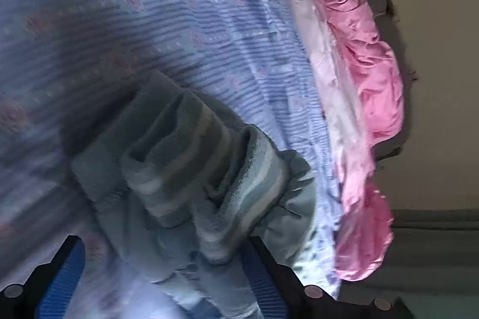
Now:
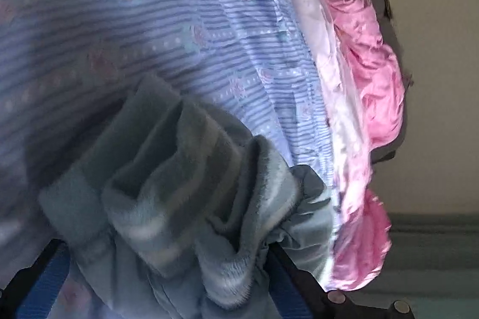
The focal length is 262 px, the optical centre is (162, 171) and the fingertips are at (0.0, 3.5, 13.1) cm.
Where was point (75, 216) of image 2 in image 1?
[99, 176]
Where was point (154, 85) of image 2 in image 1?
[159, 79]
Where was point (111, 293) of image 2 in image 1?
[124, 242]
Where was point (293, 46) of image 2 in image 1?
[284, 44]
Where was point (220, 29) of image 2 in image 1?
[216, 33]
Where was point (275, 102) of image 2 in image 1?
[269, 96]
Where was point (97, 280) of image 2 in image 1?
[112, 227]
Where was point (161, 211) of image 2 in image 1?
[161, 173]
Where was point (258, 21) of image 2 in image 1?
[251, 24]
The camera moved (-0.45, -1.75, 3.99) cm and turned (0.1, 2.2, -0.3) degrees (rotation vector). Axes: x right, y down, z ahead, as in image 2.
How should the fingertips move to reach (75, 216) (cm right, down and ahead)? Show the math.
Same point in image 1: (99, 176)
Lens distortion: small
Corrected for the turn = (99, 176) rotated by (-0.1, -2.2, 0.3) degrees = (88, 176)
Parallax in y = 176 - 216 = -40 px
Pixels from centre = 176 - 171 = 5 px
Depth = (focal length * move down - pixels from centre * move ahead) / parallax = (262 * (-1.75) - 5 * 3.99) / (-40) = (-458.5 - 19.95) / (-40) = -478.45 / (-40) = 12.0 cm
Right of the camera ≈ -4.2 cm
Down from the camera ≈ 2.1 cm
Offset = (right, down, depth) - fingertips = (-4.2, 2.1, 12.0) - (0.0, 3.5, 13.1) = (-4.2, -1.4, -1.1) cm
Between the fingers? maybe
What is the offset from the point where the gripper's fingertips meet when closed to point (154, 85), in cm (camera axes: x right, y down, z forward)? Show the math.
Same point in image 1: (159, 79)
Lens distortion: small
Corrected for the turn = (159, 79) rotated by (-0.1, -2.2, 0.3) degrees = (149, 79)
Parallax in y = 79 - 85 = -6 px, too small to triangulate
Depth ≈ 12.5 cm
Right of the camera ≈ -0.4 cm
Down from the camera ≈ -4.3 cm
Offset = (right, down, depth) - fingertips = (-0.4, -4.3, 12.5) - (0.0, 3.5, 13.1) = (-0.4, -7.8, -0.6) cm
Between the fingers? no
